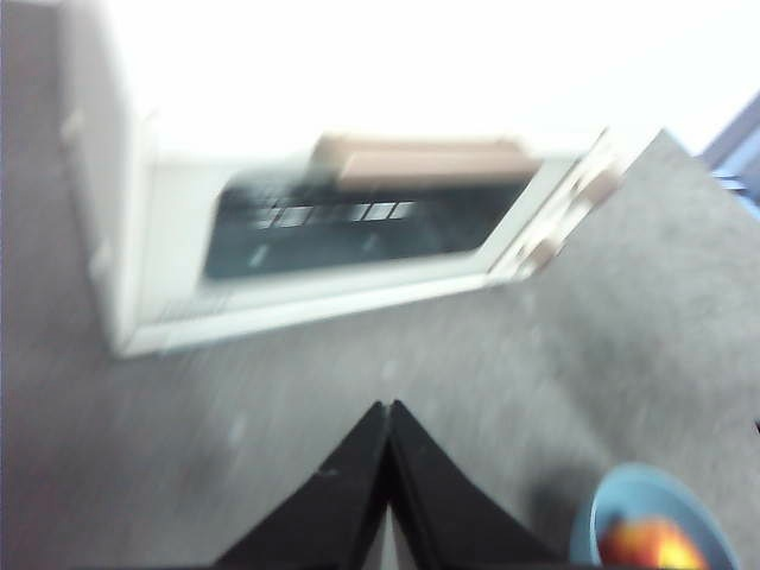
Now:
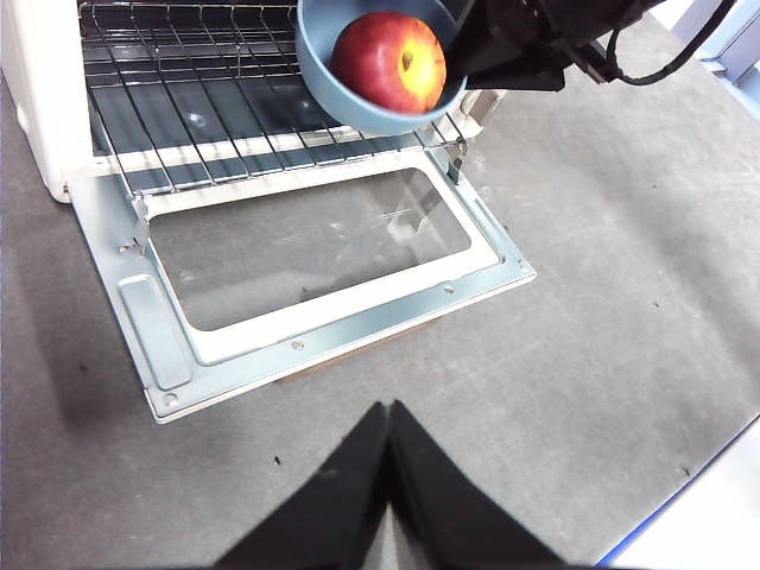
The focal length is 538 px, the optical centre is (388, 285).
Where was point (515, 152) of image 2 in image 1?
[564, 291]
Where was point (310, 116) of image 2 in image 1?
[369, 253]
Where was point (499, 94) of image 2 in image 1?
[557, 245]
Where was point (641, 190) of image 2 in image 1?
[690, 335]
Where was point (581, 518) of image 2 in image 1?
out of view
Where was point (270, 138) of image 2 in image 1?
[335, 282]
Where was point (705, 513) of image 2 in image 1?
out of view
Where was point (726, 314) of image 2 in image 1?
out of view
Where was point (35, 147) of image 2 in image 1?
[111, 289]
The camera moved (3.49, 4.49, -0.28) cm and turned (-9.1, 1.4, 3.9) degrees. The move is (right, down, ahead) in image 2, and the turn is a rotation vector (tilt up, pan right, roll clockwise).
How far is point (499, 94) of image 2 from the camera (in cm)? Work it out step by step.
Match in image 1: (557, 245)
Lens distortion: small
With the camera's turn undone = (557, 245) rotated by (9.1, -1.4, -3.9) degrees = (541, 147)
Shift in y = 147 - 94 = 53 px
Pixels from centre = 147 - 285 = -138 px
Depth = (focal length * move down - pixels from centre * move ahead) / shift = (538 * 4.49 - (-138) * (-0.28)) / 53 = (2415.62 - 38.64) / 53 = 2376.98 / 53 = 44.8 cm
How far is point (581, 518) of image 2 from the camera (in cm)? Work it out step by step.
Match in image 1: out of view, so can't triangulate
Depth: about 37.5 cm
